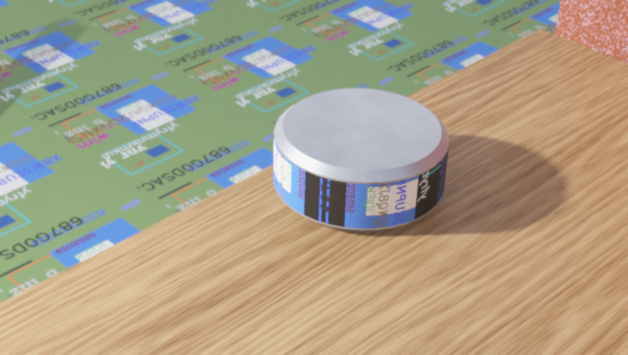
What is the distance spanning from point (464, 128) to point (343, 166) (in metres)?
0.124

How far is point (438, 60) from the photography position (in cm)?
223.2

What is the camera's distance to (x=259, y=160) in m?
1.898

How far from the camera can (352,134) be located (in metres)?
0.529

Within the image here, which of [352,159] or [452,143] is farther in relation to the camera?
[452,143]

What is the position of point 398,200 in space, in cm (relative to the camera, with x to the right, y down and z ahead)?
(3.9, 1.0, 51.2)

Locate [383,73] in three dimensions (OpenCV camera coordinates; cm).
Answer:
(13.8, -20.4, 217.7)

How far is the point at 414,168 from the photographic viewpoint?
1.673ft

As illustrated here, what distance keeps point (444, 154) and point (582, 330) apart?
107 mm

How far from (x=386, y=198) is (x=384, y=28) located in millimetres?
1869

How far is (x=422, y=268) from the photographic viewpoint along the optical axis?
0.501m

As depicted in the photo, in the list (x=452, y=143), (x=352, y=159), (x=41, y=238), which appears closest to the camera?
(x=352, y=159)

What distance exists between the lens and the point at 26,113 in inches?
79.01

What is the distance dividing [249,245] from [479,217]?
0.370 feet

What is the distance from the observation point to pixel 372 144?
522mm

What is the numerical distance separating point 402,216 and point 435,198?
22 millimetres

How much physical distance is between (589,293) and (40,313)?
23.9cm

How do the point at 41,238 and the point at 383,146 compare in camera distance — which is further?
the point at 41,238

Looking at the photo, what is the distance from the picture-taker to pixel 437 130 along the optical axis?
21.07 inches

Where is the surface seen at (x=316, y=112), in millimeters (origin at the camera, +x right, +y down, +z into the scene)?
(1, -32, 546)

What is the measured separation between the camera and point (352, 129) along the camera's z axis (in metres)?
0.533

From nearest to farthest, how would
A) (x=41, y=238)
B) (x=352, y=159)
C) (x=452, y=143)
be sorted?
(x=352, y=159)
(x=452, y=143)
(x=41, y=238)
